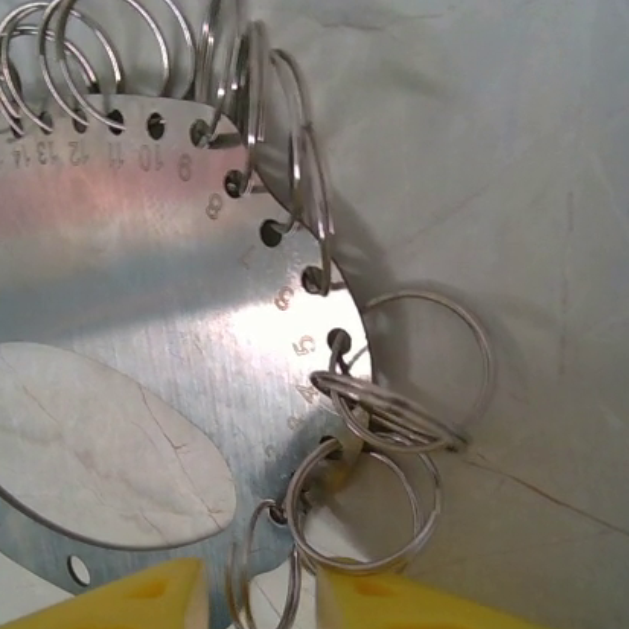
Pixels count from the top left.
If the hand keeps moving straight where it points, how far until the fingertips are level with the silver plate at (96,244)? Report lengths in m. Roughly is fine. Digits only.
0.05
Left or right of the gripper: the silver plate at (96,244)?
left
